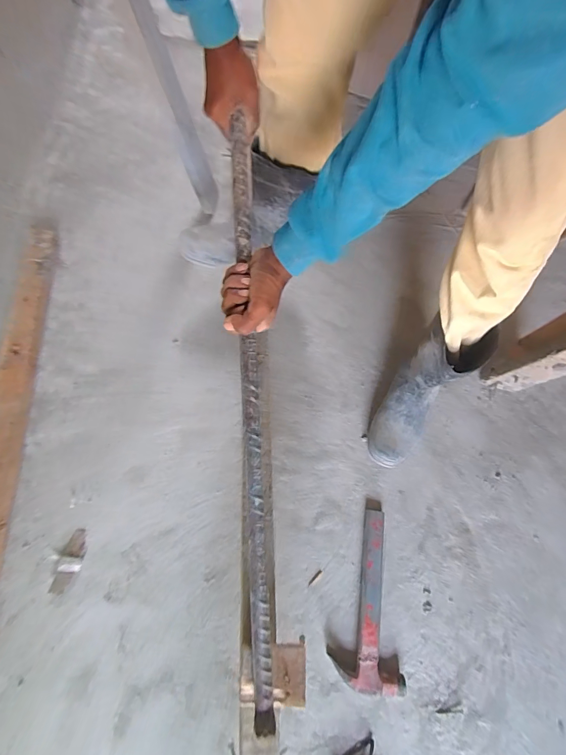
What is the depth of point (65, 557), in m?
0.660
